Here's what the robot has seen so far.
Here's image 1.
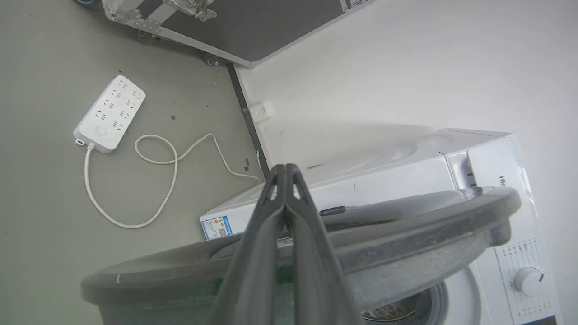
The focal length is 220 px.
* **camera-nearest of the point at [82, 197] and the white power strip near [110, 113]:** The point at [82, 197].
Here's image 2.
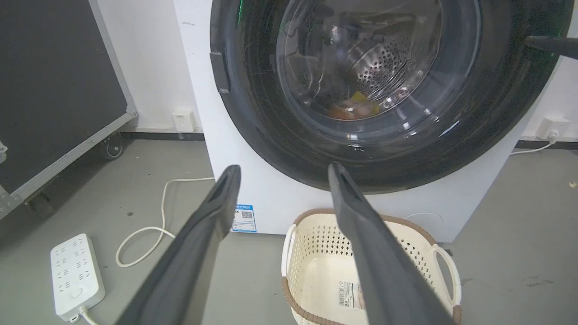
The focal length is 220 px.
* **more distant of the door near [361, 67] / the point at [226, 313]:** The point at [226, 313].
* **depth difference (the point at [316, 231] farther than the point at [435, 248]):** 4.8 in.
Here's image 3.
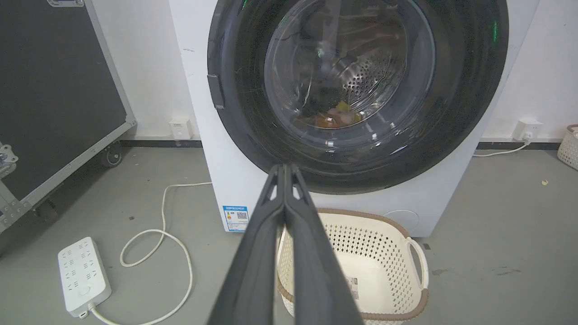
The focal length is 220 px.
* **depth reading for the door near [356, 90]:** 18.1 in.
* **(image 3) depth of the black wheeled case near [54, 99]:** 28.2 in.
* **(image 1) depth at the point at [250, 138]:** 48.5 in.
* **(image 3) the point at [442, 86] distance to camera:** 15.0 in.
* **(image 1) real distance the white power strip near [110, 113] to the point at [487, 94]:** 51.8 in.
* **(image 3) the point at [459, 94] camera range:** 14.9 in.
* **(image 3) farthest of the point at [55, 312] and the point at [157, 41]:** The point at [157, 41].
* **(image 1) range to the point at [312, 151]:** 46.1 in.
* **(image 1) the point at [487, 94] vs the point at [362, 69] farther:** The point at [362, 69].
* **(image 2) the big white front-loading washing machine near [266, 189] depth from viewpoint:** 20.6 in.
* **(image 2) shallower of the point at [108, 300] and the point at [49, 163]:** The point at [108, 300].
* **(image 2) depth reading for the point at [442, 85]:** 15.0 in.
